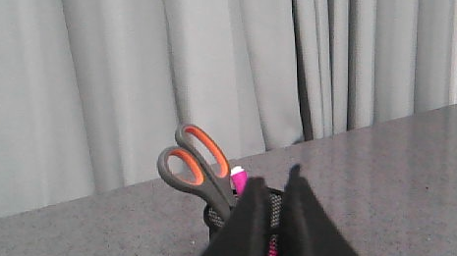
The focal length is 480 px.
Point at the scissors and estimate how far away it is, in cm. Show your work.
Position in the image: (211, 185)
Edge pixels: (170, 147), (231, 187)
Size in pixels = sqrt((231 - 170)**2 + (187 - 147)**2) = 73 px
True size ~ 7.1 cm
Depth = focal length * true size / size in pixels = 480 * 7.1 / 73 = 46.7 cm
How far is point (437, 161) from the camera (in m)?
0.794
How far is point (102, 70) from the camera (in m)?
0.693
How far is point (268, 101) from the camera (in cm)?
88.2
